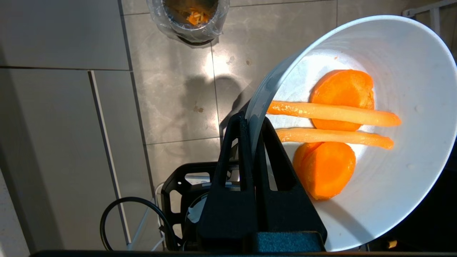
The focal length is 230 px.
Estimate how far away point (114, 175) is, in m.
0.733
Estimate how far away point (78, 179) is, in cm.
54.7
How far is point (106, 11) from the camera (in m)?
0.802
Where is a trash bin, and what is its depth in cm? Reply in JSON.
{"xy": [192, 28], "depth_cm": 76.9}
